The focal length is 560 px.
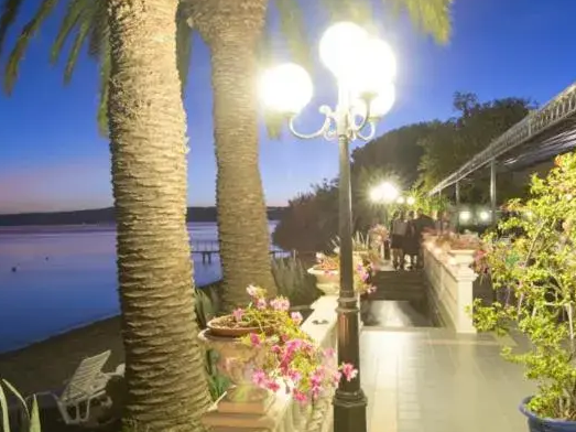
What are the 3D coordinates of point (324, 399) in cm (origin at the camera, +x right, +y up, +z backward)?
(33, -163, -492)

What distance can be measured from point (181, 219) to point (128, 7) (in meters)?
1.58

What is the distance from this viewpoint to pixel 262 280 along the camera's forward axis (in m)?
7.32

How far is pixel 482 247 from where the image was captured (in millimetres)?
10100

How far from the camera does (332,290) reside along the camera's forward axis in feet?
30.3

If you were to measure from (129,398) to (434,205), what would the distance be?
18138 millimetres

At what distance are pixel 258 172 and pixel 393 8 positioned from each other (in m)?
4.66

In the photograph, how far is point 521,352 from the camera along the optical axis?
7.52 metres

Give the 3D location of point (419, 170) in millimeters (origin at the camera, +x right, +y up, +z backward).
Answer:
(10020, 3411, -42604)

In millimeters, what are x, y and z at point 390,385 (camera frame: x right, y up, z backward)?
(1184, -1947, -6348)

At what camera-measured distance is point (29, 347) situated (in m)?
17.5

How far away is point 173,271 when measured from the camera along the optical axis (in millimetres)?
4234

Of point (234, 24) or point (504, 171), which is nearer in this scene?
point (234, 24)

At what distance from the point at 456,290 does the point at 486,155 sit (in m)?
5.26

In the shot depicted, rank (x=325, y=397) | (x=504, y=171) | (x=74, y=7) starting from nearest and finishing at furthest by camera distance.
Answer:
(x=325, y=397) < (x=74, y=7) < (x=504, y=171)

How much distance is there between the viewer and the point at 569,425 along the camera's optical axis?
3.82 metres

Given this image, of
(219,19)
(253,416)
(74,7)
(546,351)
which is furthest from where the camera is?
(74,7)

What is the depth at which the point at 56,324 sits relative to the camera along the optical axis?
3420 centimetres

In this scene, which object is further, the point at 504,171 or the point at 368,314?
the point at 504,171

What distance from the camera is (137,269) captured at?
13.7 ft

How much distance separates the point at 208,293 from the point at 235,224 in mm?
11831

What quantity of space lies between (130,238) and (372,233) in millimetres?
15367

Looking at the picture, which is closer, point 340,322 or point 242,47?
point 340,322
